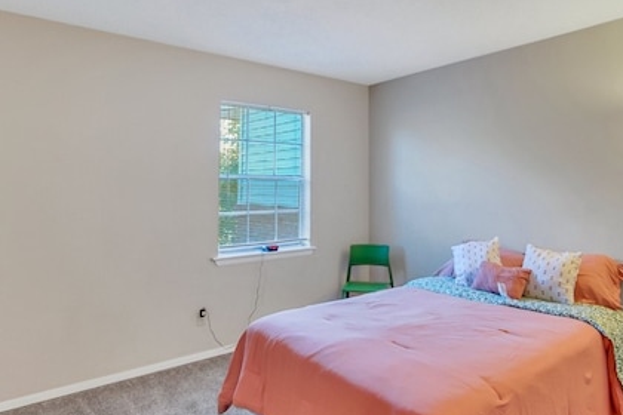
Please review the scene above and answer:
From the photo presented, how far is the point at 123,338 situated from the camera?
127 inches

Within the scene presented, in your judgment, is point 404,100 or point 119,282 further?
point 404,100

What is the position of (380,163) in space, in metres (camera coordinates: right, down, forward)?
(0.74, -0.45, 4.43)

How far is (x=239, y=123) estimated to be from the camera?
3847 millimetres

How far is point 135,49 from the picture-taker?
3.24 meters

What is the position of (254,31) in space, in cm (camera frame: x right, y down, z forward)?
(-38, -121, 304)

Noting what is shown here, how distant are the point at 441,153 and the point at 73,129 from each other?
2.83 metres

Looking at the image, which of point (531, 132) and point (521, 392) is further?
point (531, 132)

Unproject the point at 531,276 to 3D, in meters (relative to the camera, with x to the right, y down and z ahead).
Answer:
(1.49, 0.47, 2.73)

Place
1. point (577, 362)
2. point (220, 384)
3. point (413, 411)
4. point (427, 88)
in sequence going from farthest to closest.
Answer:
point (427, 88)
point (220, 384)
point (577, 362)
point (413, 411)

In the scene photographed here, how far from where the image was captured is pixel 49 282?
9.70ft

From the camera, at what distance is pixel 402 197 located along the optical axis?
418cm

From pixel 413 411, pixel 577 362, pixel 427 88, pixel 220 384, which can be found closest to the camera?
pixel 413 411

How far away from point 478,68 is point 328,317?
242 centimetres

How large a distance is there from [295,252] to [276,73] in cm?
164

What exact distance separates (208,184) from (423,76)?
2.17 m

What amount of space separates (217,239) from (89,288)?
0.96 m

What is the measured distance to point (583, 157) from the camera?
279 centimetres

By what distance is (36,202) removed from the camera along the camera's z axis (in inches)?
115

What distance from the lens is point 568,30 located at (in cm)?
281

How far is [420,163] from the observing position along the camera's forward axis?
3.98 metres

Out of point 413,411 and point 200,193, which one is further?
point 200,193

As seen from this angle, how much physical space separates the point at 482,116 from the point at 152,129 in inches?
102
